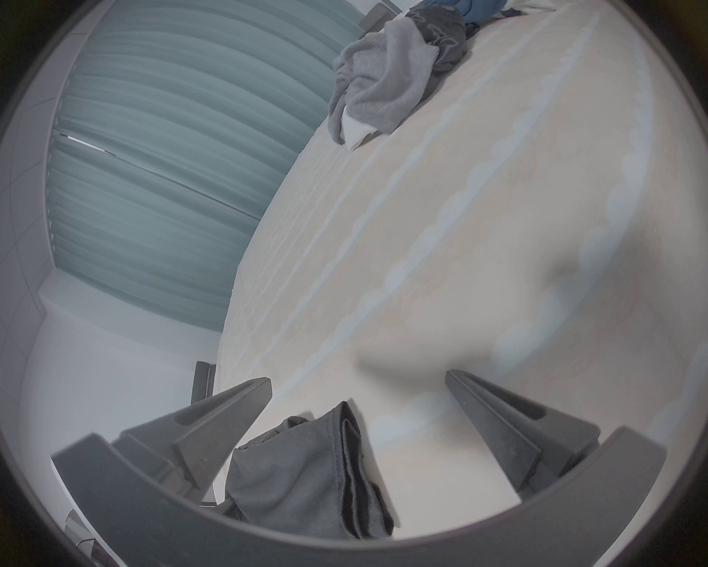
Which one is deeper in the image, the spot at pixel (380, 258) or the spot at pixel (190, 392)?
The spot at pixel (190, 392).

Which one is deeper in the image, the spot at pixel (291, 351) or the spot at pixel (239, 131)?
The spot at pixel (239, 131).

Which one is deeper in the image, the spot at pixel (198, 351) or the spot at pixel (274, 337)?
The spot at pixel (198, 351).

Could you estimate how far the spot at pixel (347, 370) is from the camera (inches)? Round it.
5 inches.

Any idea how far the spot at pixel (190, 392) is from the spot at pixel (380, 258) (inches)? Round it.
98 inches.

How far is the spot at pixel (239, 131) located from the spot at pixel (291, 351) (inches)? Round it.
58 inches.

